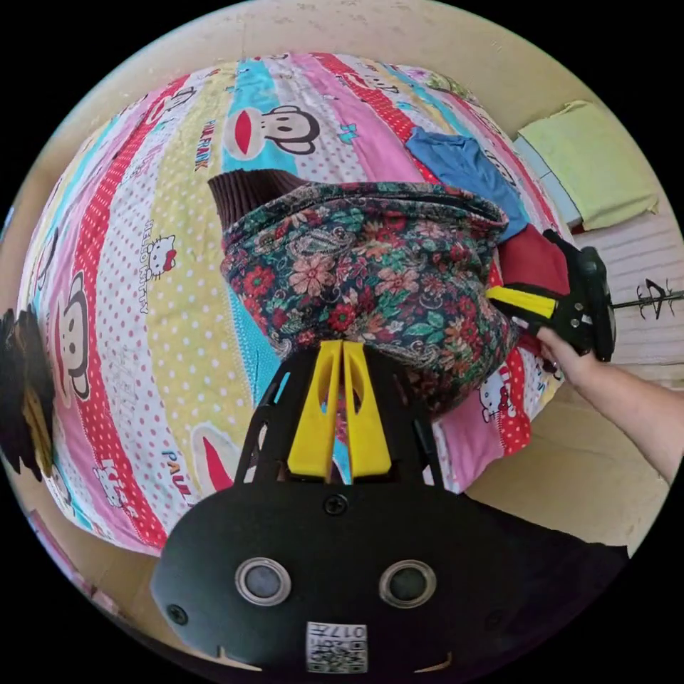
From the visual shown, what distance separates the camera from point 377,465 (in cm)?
6.2

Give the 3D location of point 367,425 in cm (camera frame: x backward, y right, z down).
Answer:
(-7.5, 0.9, 2.9)

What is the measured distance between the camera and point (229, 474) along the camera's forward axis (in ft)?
0.524

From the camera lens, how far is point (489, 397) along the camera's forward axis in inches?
9.26

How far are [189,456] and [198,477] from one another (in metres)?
0.025

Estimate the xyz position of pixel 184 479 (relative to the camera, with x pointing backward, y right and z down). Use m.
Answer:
(-0.148, -0.174, 0.140)

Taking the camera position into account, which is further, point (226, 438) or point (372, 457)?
point (226, 438)

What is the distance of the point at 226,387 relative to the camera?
167mm

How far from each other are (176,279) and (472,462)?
41.2 centimetres

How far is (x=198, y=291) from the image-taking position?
162 millimetres

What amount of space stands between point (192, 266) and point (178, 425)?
6.38 inches

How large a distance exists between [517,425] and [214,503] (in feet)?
1.169

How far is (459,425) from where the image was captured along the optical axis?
22.2cm

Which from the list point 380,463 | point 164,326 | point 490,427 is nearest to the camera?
point 380,463

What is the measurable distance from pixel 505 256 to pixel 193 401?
48.3 centimetres

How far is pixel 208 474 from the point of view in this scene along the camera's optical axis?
155 millimetres

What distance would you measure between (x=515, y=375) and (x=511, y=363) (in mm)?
20

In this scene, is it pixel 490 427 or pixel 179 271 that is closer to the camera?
pixel 179 271

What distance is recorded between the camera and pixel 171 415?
151mm

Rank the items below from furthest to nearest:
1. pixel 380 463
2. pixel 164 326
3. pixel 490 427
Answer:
pixel 490 427 → pixel 164 326 → pixel 380 463

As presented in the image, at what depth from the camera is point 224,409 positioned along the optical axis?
165 millimetres

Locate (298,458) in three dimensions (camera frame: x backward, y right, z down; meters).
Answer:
(-0.064, -0.016, 0.038)

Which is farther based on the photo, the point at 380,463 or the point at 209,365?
the point at 209,365
